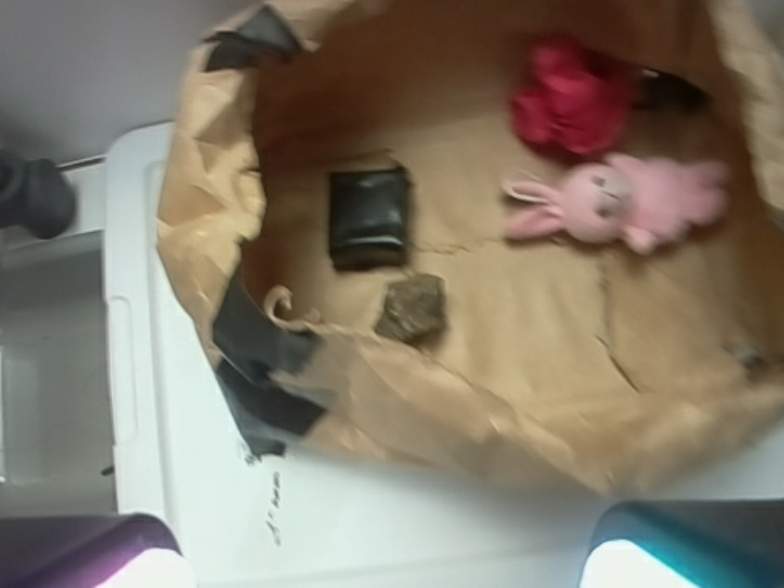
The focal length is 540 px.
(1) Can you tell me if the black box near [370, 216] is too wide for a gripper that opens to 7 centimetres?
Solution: no
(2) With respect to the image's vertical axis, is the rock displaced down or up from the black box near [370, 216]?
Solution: down
